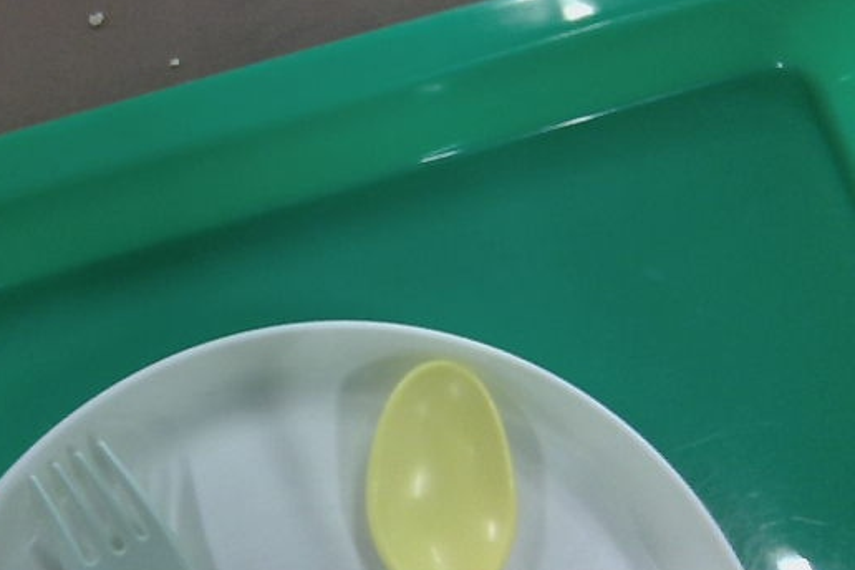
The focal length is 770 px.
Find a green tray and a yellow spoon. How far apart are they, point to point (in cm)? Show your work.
Green tray: pixel (584, 174), depth ≈ 19.8 cm
Yellow spoon: pixel (441, 489), depth ≈ 17.4 cm
Difference in the image plane ≈ 8.5 cm
Depth difference = 19.8 − 17.4 = 2.4 cm
Straight-line distance = √(difference in the image plane² + depth difference²) = √(8.5² + 2.4²) = 8.8 cm
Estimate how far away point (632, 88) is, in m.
0.196
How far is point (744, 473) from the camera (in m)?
0.189
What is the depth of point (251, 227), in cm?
19.3
